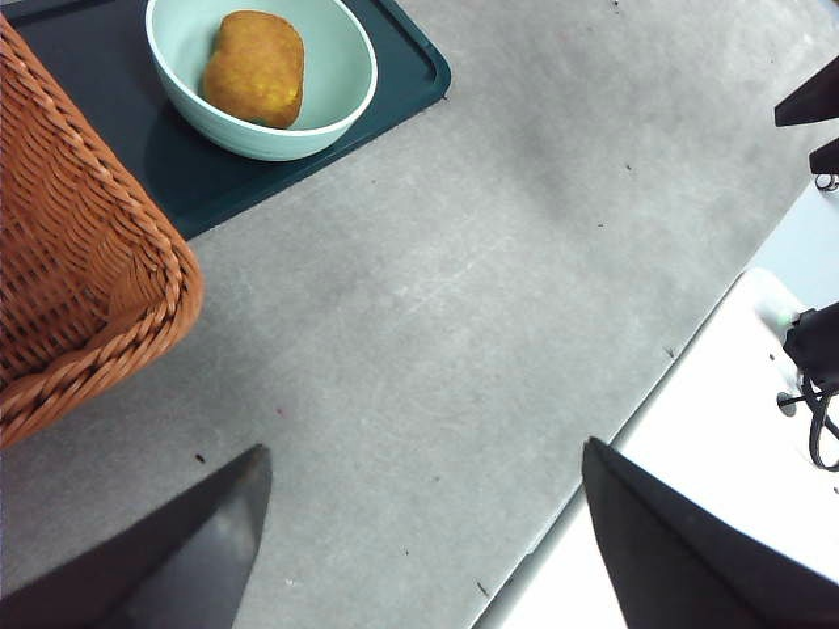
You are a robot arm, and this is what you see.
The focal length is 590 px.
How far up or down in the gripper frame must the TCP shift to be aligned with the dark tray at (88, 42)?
Up 9.8 cm.
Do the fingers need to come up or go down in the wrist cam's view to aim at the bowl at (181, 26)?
Up.
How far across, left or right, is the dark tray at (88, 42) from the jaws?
Left 19.5 cm.
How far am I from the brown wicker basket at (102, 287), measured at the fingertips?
22.2 cm.
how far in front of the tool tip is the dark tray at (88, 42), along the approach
26.7 cm.
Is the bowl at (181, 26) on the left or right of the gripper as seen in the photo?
Left.
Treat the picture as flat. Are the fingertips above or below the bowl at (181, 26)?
Below.
